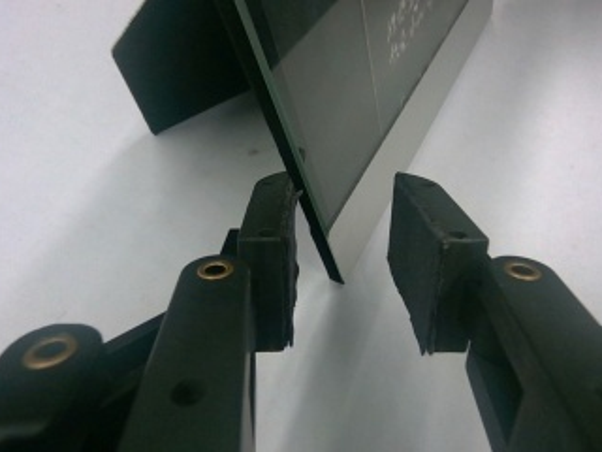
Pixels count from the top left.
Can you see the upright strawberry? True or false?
False
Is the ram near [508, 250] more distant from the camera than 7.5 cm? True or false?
Can't see any ram
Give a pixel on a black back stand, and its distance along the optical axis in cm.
[174, 64], 15.3 cm
